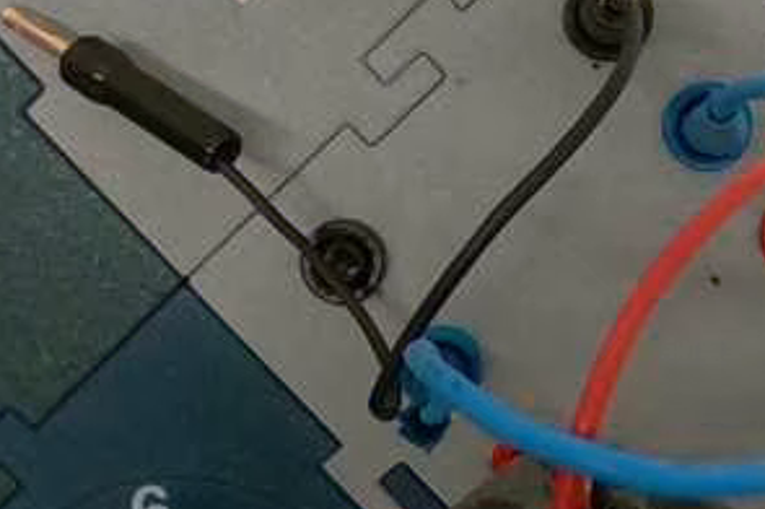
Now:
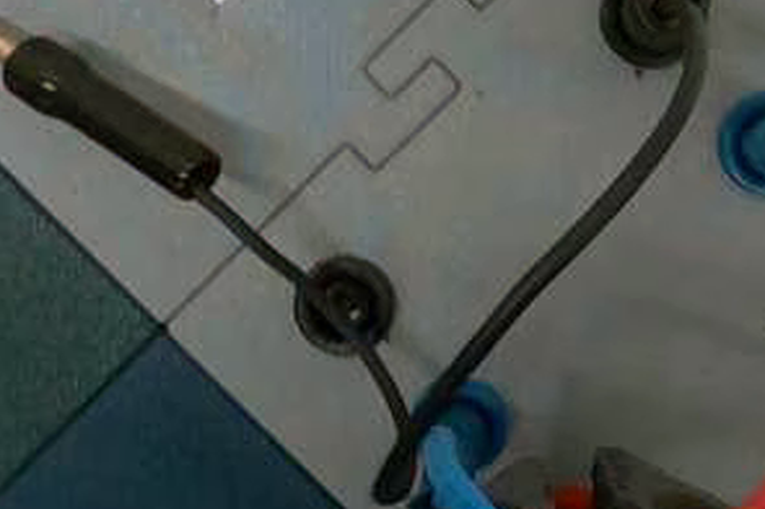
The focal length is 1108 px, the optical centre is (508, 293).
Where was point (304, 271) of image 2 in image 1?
[306, 234]
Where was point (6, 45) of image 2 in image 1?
[61, 43]
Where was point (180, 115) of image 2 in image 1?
[206, 100]
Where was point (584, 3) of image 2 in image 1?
[550, 7]
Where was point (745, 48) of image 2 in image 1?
[683, 44]
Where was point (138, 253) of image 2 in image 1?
[166, 215]
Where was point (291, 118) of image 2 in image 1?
[301, 100]
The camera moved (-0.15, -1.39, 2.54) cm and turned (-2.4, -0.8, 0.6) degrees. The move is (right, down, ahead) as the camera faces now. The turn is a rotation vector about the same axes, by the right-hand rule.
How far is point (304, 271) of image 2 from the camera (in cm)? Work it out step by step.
Same point in image 1: (306, 234)
Lens distortion: small
With the camera's turn undone = (306, 234) rotated by (2.4, 0.8, -0.6) degrees = (321, 190)
Shift in y = 190 - 271 = -81 px
Pixels from centre = 190 - 293 = -103 px
Depth = (focal length * move down - pixels from centre * move ahead) / shift = (1108 * (-1.39) - (-103) * 2.54) / (-81) = (-1540.12 - (-261.62)) / (-81) = -1278.5 / (-81) = 15.8 cm
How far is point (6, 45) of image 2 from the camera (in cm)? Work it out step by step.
Same point in image 1: (61, 43)
Lens distortion: small
With the camera's turn undone = (61, 43) rotated by (2.4, 0.8, -0.6) degrees = (72, 0)
Shift in x = 72 - 6 = 66 px
Pixels from centre = 72 - 508 = -436 px
Depth = (focal length * move right - pixels from centre * move ahead) / shift = (1108 * (-0.15) - (-436) * 2.54) / 66 = (-166.2 - (-1107.44)) / 66 = 941.24 / 66 = 14.3 cm
